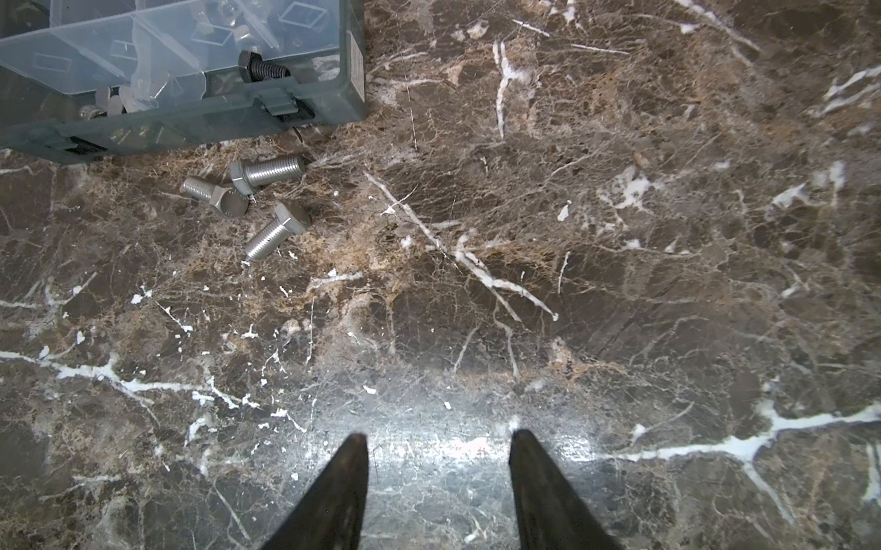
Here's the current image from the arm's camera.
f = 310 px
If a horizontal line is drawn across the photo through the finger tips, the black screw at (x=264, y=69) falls above it.
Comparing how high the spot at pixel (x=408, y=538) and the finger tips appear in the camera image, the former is lower.
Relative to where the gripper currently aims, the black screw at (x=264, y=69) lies 13.9 cm to the left and 11.3 cm up.
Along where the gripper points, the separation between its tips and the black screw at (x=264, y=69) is 21.8 cm.
